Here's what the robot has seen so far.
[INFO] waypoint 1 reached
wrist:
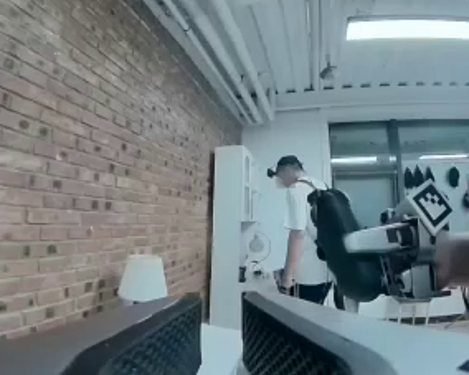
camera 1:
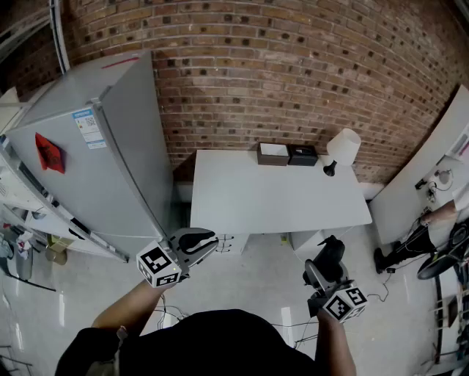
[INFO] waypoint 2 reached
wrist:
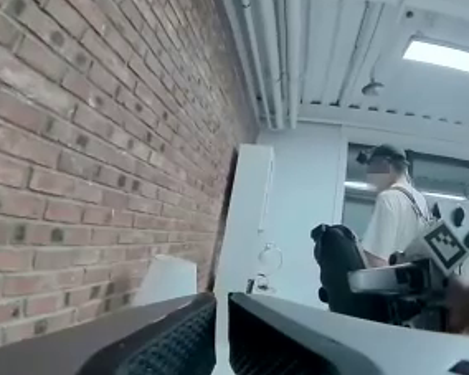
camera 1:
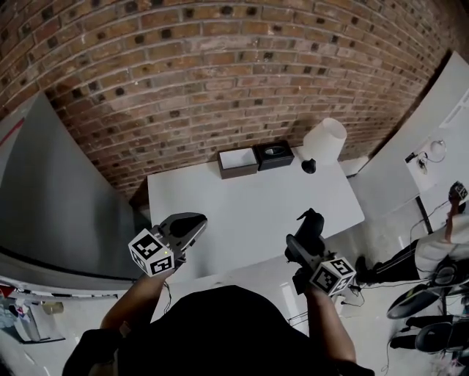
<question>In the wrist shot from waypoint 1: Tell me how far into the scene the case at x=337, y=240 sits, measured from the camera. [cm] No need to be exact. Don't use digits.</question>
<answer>thirty-three centimetres</answer>
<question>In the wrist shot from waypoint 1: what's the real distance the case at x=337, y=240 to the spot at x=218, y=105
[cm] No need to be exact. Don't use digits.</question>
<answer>two hundred forty-eight centimetres</answer>
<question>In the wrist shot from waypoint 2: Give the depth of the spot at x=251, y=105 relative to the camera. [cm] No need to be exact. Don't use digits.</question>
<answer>two hundred sixty-seven centimetres</answer>
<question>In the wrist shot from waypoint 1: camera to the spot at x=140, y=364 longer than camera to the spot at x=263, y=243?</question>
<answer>no</answer>
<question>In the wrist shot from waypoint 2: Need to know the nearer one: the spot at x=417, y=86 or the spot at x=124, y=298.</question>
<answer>the spot at x=124, y=298</answer>
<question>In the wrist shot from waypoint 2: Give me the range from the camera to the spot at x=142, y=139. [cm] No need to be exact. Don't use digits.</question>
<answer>eighty-two centimetres</answer>
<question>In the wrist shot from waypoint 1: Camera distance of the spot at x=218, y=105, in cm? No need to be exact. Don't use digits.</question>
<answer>two hundred sixty centimetres</answer>
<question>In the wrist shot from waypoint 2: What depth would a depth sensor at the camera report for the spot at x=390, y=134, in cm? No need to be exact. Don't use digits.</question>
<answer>three hundred five centimetres</answer>
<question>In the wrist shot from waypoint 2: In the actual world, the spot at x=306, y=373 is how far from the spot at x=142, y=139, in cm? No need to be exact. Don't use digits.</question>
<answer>eighty-six centimetres</answer>
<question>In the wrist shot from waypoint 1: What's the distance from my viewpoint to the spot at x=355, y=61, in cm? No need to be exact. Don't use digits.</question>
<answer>two hundred fifty-seven centimetres</answer>
